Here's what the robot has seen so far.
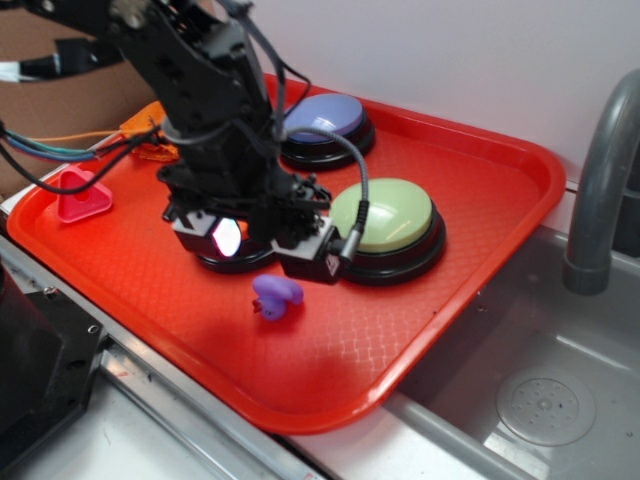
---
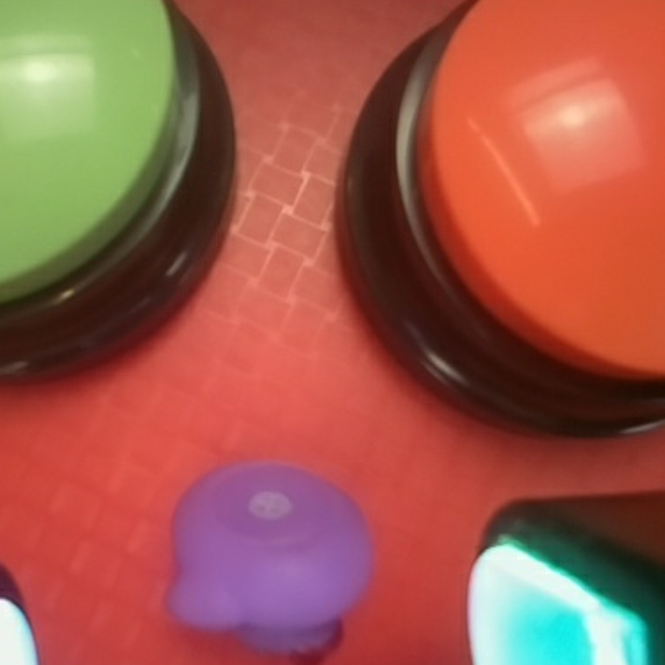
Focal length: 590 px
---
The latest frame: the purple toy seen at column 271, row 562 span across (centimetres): 3.0
